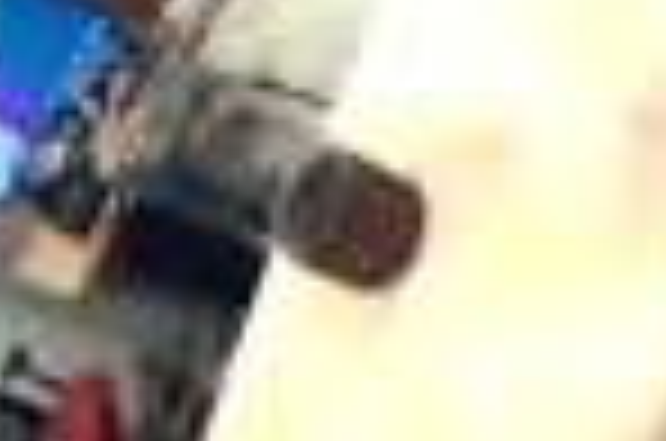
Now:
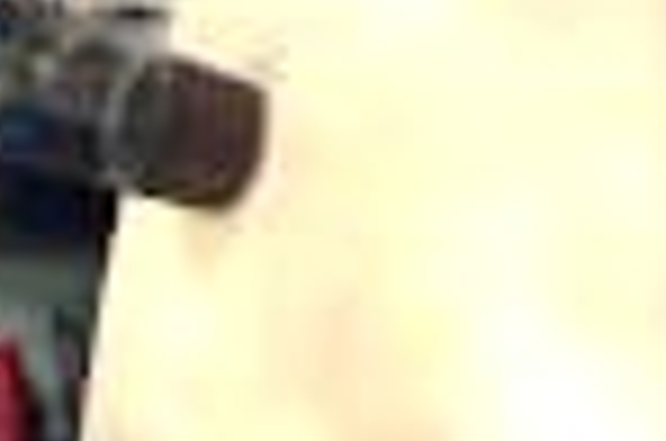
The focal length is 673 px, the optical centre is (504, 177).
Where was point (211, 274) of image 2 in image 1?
[357, 346]
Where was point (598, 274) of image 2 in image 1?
out of view
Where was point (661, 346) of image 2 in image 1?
out of view
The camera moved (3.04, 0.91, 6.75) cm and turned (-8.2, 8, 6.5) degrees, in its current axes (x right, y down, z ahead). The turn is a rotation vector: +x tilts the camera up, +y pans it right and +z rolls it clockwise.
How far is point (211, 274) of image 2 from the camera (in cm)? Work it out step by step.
Same point in image 1: (357, 346)
Lens distortion: too large to triangulate
Depth by eye ≈ 53.7 cm
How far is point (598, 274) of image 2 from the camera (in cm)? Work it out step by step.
Same point in image 1: out of view, so can't triangulate
Depth by eye ≈ 32.5 cm
